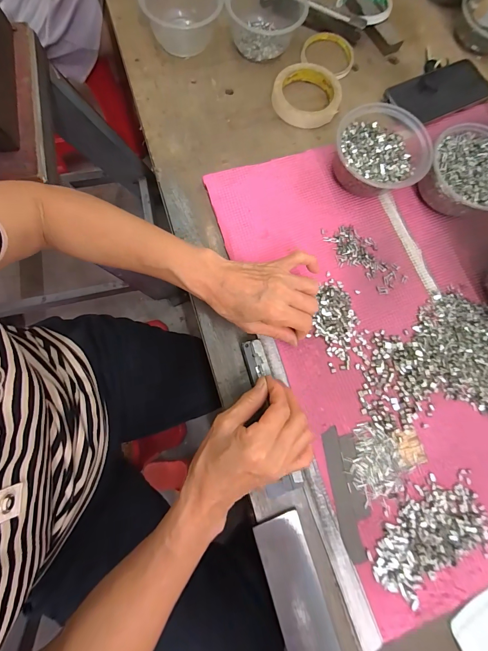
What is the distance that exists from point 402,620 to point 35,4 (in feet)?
3.681

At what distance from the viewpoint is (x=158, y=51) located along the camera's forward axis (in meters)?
0.384

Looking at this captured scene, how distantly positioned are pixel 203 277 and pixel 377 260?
9.07 inches

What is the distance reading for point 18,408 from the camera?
26.2 centimetres

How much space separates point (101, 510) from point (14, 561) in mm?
268

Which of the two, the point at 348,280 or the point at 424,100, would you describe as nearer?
the point at 348,280

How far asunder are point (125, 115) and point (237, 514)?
1.310m

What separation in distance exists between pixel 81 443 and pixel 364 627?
1.121 ft

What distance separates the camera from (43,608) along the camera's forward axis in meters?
0.464

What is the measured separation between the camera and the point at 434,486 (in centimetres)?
37.9

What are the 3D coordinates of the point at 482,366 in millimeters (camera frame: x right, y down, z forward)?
(275, 37, 392)

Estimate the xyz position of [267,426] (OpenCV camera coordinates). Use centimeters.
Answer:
(1.8, 8.1, 29.3)

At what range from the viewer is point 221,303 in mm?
318

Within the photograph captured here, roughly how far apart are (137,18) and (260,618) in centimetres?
92.8

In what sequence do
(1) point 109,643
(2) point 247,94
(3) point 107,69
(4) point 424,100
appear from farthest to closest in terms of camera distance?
(3) point 107,69
(4) point 424,100
(2) point 247,94
(1) point 109,643

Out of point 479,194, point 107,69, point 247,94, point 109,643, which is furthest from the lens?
point 107,69

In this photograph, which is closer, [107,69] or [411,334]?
[411,334]

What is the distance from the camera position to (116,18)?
38.9cm

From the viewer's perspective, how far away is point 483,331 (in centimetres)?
39.2

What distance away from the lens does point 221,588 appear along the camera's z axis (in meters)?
0.578

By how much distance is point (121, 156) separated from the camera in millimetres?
764

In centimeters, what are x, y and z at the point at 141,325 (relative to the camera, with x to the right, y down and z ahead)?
(-20.4, -1.3, 59.4)

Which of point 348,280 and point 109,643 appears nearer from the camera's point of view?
point 109,643
